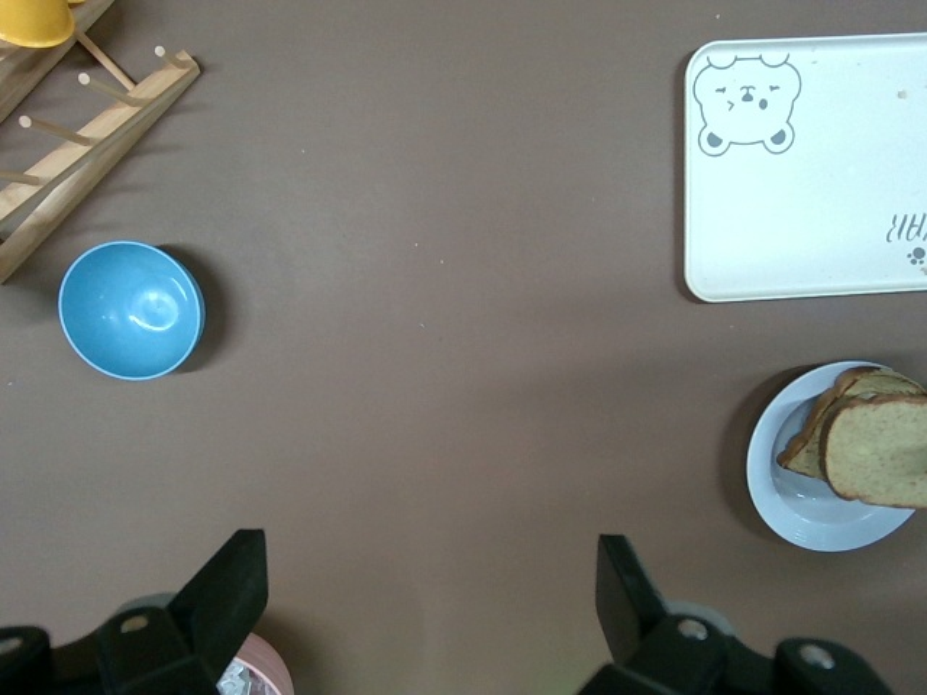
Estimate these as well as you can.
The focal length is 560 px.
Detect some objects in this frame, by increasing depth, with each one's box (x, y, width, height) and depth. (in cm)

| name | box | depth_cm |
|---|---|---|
| wooden mug rack | [0, 0, 200, 284] | 52.6 |
| bread slice | [821, 395, 106, 113] | 55.1 |
| blue bowl | [58, 240, 146, 141] | 57.3 |
| bread slice | [776, 366, 151, 113] | 59.5 |
| pink bowl | [235, 633, 60, 62] | 59.8 |
| white rectangular tray | [685, 33, 242, 268] | 59.9 |
| white plate | [747, 361, 167, 191] | 63.8 |

